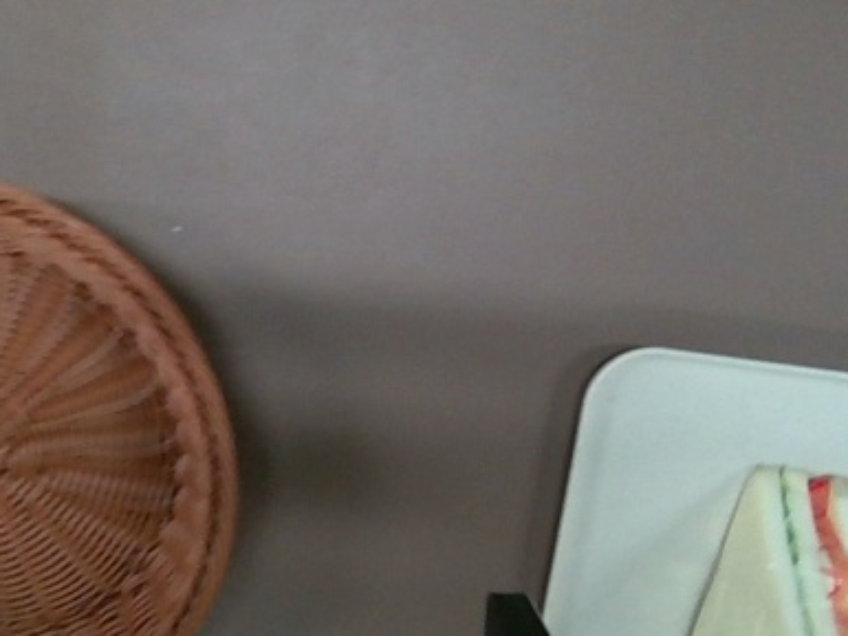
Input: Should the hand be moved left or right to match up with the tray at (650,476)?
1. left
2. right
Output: 2
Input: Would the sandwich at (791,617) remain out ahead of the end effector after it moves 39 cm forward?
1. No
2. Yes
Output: 1
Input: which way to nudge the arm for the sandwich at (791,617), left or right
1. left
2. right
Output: 2
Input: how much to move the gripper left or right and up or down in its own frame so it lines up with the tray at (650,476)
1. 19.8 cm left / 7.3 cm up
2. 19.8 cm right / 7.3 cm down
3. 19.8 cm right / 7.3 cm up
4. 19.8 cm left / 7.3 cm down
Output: 2
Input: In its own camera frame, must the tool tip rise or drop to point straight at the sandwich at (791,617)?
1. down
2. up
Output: 1
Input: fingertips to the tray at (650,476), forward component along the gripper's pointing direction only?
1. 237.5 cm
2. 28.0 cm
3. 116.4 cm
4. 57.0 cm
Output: 2
